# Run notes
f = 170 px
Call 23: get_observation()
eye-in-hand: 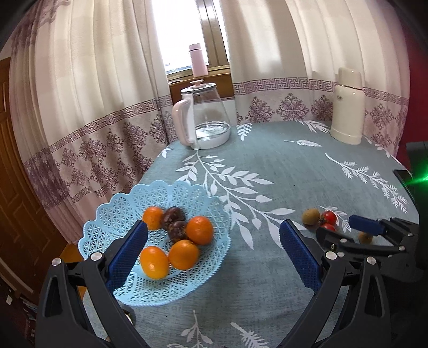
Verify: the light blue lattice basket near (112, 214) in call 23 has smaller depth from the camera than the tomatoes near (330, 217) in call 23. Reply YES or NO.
NO
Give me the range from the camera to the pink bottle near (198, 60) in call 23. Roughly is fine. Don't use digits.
Fifty-eight centimetres
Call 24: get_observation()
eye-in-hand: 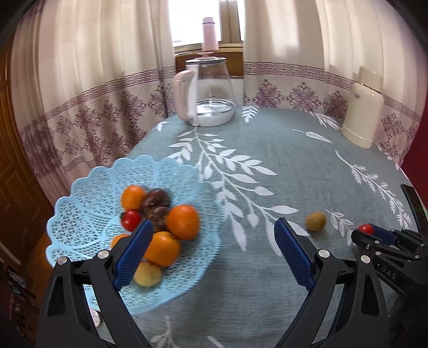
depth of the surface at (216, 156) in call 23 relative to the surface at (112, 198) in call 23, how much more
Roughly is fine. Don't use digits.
Twenty centimetres
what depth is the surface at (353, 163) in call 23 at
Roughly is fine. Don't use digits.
Thirty centimetres
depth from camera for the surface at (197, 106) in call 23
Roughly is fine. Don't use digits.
Forty-five centimetres
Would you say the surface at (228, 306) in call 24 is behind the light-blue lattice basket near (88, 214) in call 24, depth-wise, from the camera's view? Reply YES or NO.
NO
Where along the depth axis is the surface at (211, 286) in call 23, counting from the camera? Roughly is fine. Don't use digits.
Seventeen centimetres
